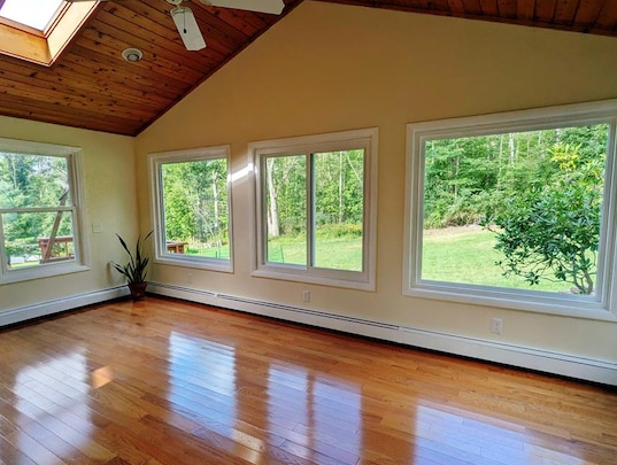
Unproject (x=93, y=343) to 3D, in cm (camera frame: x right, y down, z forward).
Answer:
(-210, 109, 330)

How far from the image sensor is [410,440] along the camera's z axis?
195 cm

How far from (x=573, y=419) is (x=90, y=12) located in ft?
15.2

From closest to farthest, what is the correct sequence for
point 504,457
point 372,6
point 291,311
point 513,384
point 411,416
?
point 504,457 < point 411,416 < point 513,384 < point 372,6 < point 291,311

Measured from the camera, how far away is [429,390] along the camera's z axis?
2.48 metres

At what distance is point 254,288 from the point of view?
412cm

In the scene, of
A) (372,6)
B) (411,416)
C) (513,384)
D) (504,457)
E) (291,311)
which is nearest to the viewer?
(504,457)

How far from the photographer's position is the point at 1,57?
299cm

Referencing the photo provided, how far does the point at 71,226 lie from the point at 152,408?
10.7ft

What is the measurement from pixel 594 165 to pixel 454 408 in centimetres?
205

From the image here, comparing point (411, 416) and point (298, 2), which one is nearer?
point (411, 416)

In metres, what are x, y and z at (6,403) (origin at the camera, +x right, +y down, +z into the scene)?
(-2.06, 1.17, 2.28)

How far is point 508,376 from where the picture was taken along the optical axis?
2.69 meters

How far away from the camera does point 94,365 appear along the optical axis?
9.31ft

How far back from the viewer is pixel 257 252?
13.5 feet

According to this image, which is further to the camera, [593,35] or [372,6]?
[372,6]

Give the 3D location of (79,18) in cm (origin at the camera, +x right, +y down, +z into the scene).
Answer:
(-195, -182, 290)

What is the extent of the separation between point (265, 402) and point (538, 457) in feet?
5.26

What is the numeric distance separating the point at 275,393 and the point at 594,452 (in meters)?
1.89

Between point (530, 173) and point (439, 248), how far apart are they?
926 mm

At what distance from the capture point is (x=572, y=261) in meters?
2.69

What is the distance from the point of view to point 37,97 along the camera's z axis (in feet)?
11.8

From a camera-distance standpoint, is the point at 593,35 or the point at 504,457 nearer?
the point at 504,457
